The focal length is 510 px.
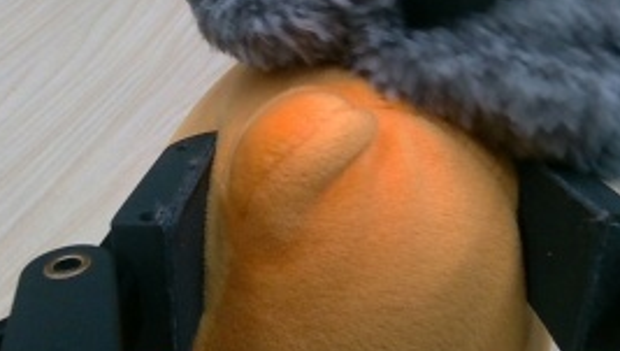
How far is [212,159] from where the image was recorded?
0.282ft

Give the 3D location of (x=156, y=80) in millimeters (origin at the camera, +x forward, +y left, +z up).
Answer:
(294, 90, 56)

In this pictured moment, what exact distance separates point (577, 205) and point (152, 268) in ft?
0.198

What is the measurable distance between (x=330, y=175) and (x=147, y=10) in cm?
31.6

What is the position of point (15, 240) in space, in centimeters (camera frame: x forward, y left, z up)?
(23.1, 13.4, -2.9)

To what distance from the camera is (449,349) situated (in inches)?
2.99

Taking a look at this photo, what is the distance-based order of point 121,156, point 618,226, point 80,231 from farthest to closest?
point 121,156 > point 80,231 > point 618,226

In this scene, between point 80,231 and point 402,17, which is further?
point 80,231

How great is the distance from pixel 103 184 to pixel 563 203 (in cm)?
22.0

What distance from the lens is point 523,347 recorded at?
8.7cm

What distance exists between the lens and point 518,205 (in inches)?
3.39

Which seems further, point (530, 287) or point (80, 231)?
point (80, 231)

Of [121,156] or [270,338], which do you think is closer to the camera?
[270,338]

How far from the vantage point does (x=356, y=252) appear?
0.074 metres

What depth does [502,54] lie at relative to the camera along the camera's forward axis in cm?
8.6

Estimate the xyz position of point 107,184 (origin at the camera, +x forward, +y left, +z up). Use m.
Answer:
(0.246, 0.098, -0.004)

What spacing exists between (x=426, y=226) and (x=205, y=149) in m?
0.039

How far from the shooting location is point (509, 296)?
8.1cm

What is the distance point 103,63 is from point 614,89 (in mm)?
295

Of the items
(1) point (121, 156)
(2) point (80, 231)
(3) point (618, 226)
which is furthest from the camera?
(1) point (121, 156)

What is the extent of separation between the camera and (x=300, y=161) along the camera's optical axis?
72 mm

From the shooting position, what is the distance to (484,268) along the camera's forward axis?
78 millimetres
